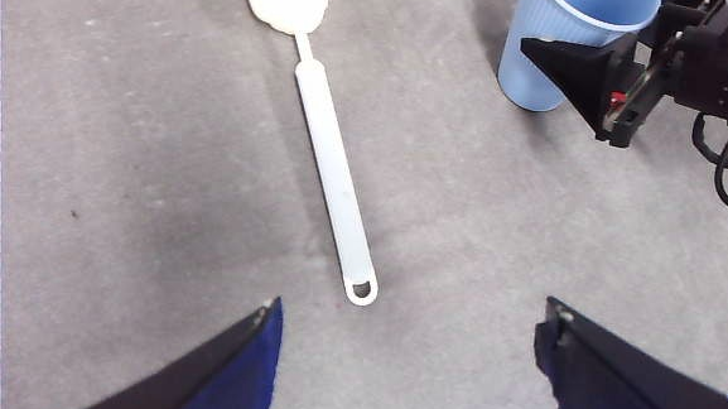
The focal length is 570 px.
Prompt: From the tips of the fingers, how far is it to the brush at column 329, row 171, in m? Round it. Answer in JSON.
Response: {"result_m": 0.25}

